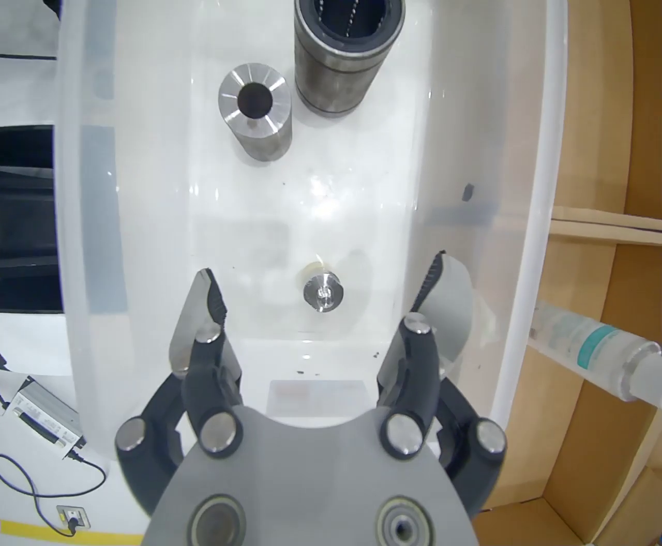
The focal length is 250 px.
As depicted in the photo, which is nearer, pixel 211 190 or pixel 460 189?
pixel 460 189

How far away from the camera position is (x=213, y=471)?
50mm

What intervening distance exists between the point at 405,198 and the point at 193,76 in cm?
17.3

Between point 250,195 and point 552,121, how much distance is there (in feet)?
0.568

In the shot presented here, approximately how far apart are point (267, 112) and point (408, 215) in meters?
0.123

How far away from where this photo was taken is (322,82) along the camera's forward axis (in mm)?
133

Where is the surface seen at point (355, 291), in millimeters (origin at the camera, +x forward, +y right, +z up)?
(201, 24, -24)

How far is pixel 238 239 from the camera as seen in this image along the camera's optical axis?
185 millimetres

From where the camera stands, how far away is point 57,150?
0.078 meters

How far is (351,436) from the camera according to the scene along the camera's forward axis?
5.7 cm

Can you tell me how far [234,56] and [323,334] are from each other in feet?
0.704

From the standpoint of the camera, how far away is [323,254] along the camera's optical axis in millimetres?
194

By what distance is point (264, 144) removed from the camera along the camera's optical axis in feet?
0.464

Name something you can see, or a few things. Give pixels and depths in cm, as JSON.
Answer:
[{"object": "steel sleeve", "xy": [257, 110], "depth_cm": 13.3}, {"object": "larger dark linear bearing", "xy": [344, 52], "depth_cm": 10.9}, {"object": "small metal stud", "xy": [323, 294], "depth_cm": 15.0}]

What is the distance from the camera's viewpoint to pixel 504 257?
11.6 cm

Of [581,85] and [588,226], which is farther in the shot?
[581,85]

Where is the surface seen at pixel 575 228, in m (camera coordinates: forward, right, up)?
(0.136, 0.148, 0.020)

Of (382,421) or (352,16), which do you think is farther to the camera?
(352,16)
